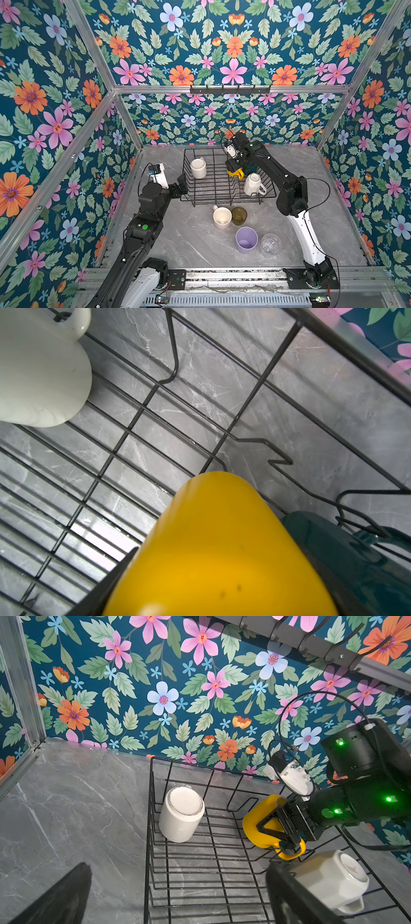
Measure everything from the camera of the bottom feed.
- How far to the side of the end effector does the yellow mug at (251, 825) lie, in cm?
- 15 cm right
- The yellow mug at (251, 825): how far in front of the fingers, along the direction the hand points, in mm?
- 227 mm
